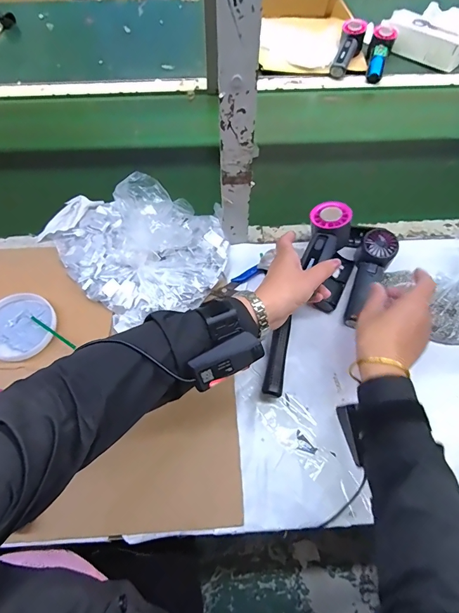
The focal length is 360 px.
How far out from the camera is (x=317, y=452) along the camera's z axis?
0.453 meters

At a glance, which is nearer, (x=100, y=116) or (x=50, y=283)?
(x=50, y=283)

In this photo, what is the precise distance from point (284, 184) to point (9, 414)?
2.069 ft

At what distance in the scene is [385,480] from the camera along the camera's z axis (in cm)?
32.3

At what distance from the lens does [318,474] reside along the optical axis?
43.9 cm

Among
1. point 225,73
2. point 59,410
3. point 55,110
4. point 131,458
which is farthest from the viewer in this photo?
point 55,110

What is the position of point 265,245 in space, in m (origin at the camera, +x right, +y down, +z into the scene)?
(0.061, -0.101, 0.600)

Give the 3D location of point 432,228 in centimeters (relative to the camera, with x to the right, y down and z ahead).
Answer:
(35.4, -13.7, 62.6)

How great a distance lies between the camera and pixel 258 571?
3.249 ft

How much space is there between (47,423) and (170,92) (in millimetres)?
796

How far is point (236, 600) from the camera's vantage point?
96.1 cm

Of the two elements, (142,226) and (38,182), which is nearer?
(142,226)

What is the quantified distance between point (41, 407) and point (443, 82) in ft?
3.448

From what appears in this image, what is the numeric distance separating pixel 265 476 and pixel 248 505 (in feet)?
0.127

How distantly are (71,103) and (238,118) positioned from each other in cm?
60.4

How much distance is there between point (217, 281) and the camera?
0.545m

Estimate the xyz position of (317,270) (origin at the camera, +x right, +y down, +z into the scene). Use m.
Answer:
(0.109, -0.045, 0.446)

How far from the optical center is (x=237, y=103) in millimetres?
388

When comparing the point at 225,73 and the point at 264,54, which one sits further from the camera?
the point at 264,54

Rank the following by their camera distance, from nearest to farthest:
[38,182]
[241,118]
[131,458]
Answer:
[241,118], [131,458], [38,182]

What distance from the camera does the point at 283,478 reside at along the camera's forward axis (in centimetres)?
44.1

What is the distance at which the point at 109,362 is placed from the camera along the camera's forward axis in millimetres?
313

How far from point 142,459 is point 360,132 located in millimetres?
763
